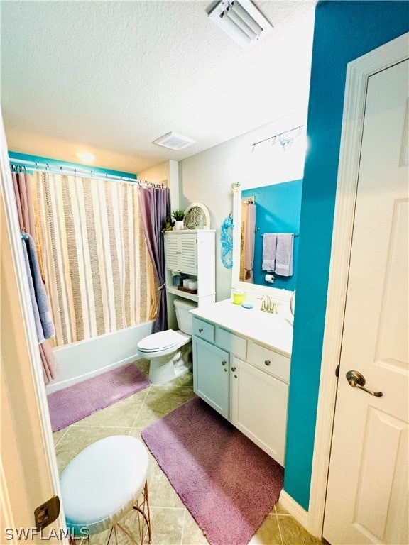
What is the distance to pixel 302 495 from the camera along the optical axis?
110cm

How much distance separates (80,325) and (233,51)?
8.05ft

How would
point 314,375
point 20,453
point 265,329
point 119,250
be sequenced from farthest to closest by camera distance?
1. point 119,250
2. point 265,329
3. point 314,375
4. point 20,453

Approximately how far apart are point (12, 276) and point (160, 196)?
7.50 ft

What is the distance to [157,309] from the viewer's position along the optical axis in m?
2.71

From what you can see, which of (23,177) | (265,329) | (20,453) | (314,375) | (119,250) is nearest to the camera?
(20,453)

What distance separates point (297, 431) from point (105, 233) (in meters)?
2.29

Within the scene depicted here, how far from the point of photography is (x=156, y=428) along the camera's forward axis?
5.47 ft

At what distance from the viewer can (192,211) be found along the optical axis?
245 cm

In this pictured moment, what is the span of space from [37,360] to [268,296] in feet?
5.24

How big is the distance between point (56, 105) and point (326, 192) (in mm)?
1812

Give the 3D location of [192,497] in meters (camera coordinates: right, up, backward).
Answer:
(-0.07, -1.28, -1.23)

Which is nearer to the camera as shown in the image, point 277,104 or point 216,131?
point 277,104

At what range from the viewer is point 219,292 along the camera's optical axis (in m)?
2.33

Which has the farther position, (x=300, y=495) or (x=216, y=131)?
(x=216, y=131)

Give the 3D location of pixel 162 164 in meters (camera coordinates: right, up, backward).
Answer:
(-0.51, 1.33, -2.67)

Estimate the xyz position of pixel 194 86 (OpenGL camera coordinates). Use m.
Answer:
(-0.06, 1.12, -1.30)

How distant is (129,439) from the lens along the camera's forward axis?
109 cm

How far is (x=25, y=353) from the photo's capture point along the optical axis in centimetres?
46

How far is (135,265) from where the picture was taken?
254cm

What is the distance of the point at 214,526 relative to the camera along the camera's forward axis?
1.10 metres

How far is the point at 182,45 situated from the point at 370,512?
222 centimetres

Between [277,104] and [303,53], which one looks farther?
[277,104]
